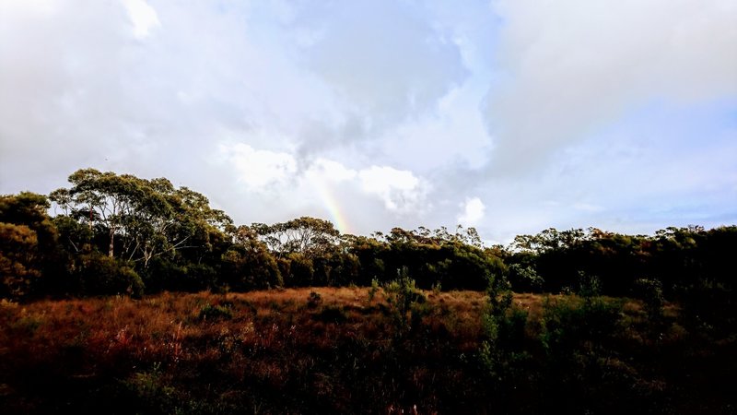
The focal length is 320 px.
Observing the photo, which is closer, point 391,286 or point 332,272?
point 391,286

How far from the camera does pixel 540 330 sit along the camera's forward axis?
10.1 m

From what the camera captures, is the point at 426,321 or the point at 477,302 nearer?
the point at 426,321

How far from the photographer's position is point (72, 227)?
18.6 m

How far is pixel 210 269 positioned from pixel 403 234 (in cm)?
3481

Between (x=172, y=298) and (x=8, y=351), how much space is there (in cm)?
832

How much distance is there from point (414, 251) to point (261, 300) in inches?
692

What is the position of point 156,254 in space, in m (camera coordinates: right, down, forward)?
(-15.22, 3.40, 23.02)

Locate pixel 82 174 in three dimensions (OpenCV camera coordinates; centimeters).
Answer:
(-1815, -208, 2038)

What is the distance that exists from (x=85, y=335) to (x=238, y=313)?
15.6 ft

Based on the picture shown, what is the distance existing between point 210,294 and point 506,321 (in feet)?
53.2

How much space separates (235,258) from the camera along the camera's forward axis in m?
23.2

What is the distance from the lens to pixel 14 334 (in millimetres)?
8320

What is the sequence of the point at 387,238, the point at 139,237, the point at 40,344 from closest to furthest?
the point at 40,344 → the point at 139,237 → the point at 387,238

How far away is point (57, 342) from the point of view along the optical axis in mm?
7680

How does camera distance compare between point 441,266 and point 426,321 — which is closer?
point 426,321

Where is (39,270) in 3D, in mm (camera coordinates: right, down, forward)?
(-13151, 2520, 12820)

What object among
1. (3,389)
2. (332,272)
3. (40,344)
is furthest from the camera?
(332,272)

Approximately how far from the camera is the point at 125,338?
7.91 metres

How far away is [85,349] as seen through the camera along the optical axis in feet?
23.7

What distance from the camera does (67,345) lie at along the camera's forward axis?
24.0 ft

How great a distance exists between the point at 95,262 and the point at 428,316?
15.0 meters

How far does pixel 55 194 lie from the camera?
2125cm
